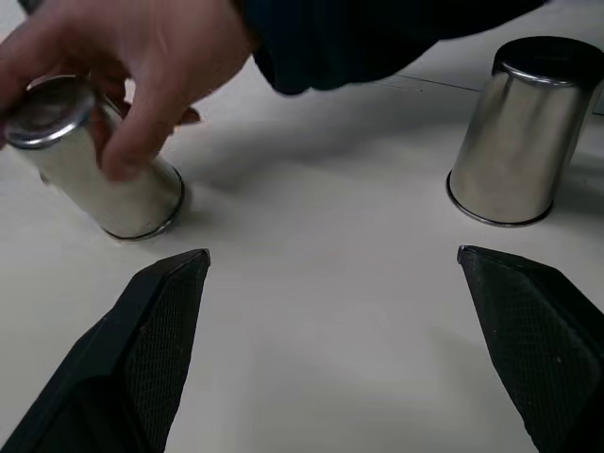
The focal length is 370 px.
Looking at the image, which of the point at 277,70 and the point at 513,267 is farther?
the point at 277,70

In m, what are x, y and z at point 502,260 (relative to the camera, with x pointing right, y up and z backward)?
(0.047, -0.008, -0.084)

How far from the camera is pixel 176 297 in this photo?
3.06 inches

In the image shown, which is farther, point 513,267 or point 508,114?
point 508,114

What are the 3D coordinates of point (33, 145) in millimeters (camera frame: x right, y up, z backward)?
(-117, 36, -164)

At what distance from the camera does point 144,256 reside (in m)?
0.217

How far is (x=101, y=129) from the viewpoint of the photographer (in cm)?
17.4

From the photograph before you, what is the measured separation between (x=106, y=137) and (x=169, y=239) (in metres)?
0.070

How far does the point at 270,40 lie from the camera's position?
16.2 centimetres

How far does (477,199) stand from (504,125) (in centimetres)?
4.5

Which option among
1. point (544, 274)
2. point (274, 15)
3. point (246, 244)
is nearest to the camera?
point (544, 274)

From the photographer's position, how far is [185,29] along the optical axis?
154 millimetres

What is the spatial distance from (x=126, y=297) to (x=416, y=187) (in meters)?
0.198

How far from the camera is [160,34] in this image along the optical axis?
0.514 feet

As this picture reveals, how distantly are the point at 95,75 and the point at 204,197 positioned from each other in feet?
0.297

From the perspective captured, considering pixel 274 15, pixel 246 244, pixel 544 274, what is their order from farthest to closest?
1. pixel 246 244
2. pixel 274 15
3. pixel 544 274

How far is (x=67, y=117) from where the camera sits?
6.48 inches

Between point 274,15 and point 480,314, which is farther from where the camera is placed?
point 274,15

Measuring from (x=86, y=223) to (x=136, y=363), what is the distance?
0.692ft

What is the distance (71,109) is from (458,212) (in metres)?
0.208

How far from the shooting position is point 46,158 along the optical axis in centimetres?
16.9

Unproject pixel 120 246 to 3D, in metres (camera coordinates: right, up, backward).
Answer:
(-0.107, -0.012, -0.224)

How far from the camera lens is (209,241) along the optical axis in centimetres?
21.9
